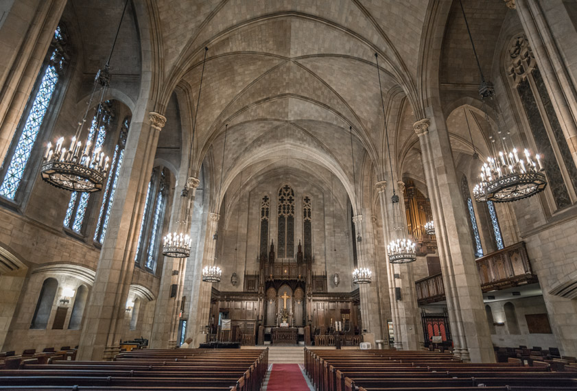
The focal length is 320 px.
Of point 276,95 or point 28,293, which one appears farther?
point 276,95

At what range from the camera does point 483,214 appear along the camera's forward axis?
60.4 feet

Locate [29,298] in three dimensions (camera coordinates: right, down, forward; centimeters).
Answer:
(-871, 345, 1066)

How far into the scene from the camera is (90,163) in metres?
6.70

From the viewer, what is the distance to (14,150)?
32.8ft

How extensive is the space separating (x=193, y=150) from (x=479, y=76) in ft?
43.7

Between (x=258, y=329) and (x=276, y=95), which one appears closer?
(x=276, y=95)

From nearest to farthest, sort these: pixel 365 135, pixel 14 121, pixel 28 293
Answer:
pixel 14 121 → pixel 28 293 → pixel 365 135

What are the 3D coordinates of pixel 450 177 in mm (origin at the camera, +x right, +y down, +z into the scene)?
(5142, -577, 10070)

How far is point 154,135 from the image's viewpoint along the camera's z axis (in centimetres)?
1066

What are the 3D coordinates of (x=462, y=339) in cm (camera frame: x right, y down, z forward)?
(476, 394, 869)

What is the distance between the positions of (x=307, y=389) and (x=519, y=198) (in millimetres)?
7158

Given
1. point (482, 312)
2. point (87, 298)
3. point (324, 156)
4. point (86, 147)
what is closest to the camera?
point (86, 147)

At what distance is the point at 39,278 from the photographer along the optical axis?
11242mm

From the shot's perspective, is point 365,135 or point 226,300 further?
point 226,300

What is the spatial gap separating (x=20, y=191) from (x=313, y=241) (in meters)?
21.6

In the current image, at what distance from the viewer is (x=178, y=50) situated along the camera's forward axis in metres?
12.1

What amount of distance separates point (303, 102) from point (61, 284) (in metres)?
15.3

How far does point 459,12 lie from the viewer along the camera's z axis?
11086mm

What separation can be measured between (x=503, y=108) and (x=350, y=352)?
10352mm

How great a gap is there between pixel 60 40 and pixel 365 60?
12.2m

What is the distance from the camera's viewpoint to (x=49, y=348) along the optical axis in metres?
10.9

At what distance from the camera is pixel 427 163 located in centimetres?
1067
